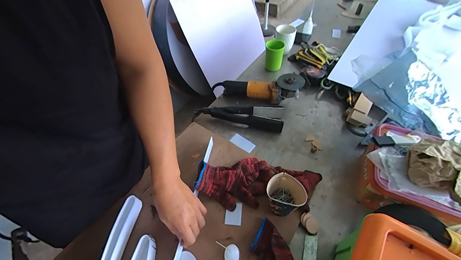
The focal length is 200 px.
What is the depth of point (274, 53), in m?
0.809
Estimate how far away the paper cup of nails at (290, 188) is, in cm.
46.7
